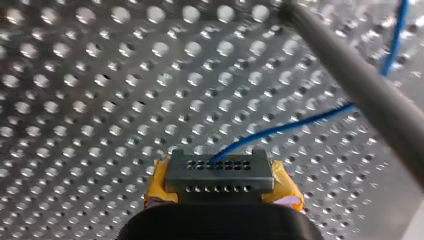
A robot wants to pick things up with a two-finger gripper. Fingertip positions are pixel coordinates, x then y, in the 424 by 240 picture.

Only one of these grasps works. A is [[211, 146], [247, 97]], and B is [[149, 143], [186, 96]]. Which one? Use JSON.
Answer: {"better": "A", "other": "misses"}

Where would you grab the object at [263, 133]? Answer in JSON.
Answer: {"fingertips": [[225, 163], [256, 89]]}

